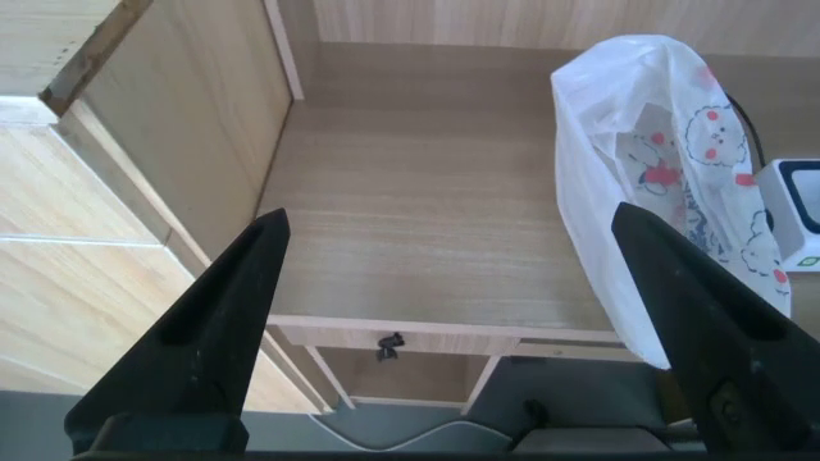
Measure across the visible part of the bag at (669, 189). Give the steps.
Actual span ≈ 19.9 cm
Opposite edges: (569, 232), (749, 156)
Apparent span = √((749 - 569)² + (232 - 156)²) = 195 px
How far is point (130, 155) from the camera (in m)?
0.290
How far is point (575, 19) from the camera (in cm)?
62.6
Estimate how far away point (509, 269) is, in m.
0.457
